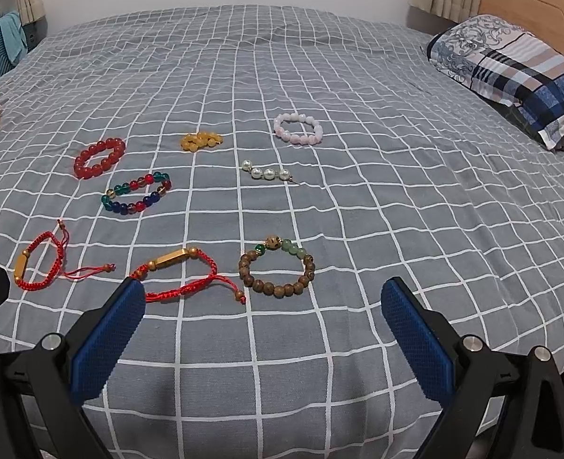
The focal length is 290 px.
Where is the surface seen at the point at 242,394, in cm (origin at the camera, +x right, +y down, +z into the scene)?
(-2.3, 10.3, 15.9)

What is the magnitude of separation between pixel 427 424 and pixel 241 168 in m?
0.303

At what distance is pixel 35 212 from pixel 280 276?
27.8 centimetres

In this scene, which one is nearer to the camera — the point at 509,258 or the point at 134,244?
the point at 134,244

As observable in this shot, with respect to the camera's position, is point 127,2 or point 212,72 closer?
point 212,72

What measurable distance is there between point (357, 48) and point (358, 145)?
657 millimetres

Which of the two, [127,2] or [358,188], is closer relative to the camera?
[358,188]

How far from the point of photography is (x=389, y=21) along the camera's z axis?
3.317 feet

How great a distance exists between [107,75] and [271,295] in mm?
683

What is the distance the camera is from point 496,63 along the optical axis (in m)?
0.547

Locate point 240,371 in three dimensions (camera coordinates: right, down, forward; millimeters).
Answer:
(-25, 90, 168)

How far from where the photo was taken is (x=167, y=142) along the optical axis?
0.337 meters

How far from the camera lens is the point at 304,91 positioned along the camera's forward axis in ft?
1.680

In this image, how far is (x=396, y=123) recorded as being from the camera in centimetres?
42.9

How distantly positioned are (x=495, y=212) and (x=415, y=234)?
15.0 cm

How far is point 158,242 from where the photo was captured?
238mm

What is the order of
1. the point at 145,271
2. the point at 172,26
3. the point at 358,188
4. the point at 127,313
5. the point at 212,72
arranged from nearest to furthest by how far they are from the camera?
the point at 127,313 < the point at 145,271 < the point at 358,188 < the point at 212,72 < the point at 172,26

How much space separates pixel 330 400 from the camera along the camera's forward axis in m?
0.164

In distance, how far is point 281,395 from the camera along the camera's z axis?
0.532 feet

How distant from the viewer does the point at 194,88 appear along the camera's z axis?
48.2 centimetres

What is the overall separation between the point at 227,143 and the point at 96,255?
20.8cm

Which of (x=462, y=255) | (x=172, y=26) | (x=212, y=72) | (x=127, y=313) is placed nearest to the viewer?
(x=127, y=313)

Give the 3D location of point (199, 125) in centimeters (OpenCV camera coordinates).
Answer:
(-11.3, -14.3, 37.2)
